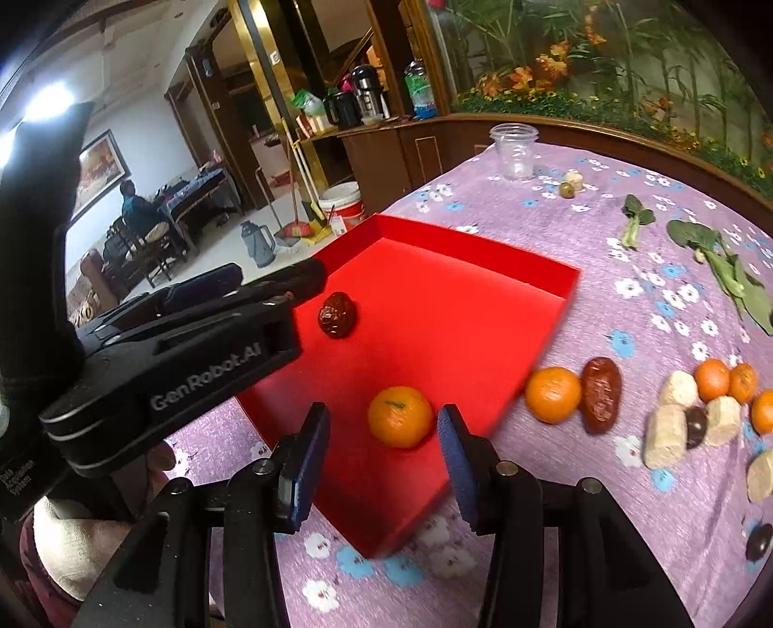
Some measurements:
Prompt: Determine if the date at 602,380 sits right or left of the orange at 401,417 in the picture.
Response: Right.

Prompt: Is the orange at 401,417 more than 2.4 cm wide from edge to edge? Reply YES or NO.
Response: YES.

